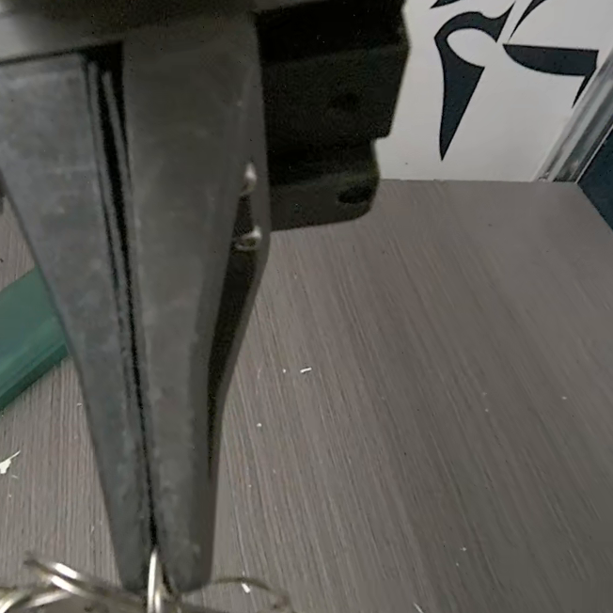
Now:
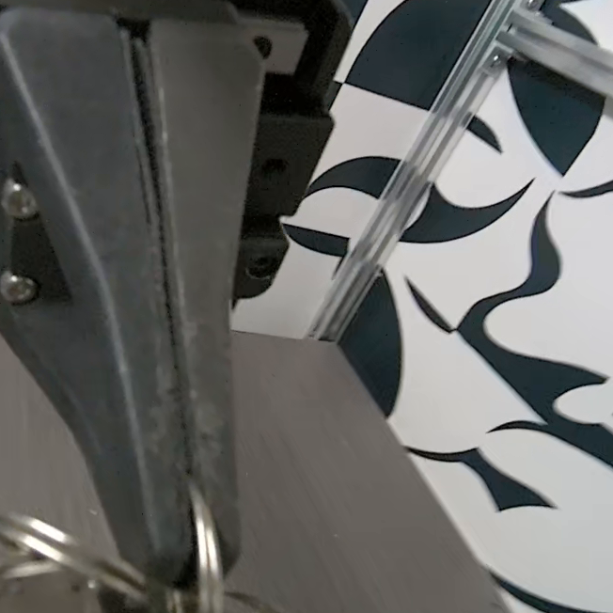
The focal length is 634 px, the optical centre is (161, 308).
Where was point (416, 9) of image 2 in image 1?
out of view
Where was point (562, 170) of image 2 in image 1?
out of view
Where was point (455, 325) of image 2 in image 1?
out of view
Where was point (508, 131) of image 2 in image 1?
out of view
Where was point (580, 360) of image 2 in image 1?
out of view
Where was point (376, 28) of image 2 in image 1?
out of view
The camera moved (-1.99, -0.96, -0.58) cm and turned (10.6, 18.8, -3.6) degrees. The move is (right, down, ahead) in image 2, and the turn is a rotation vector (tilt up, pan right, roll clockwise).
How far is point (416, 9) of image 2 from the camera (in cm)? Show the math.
Same point in image 1: out of view, so can't triangulate
Depth by eye ≈ 67.4 cm
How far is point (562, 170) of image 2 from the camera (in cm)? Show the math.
Same point in image 1: out of view, so can't triangulate
Depth by eye ≈ 63.2 cm
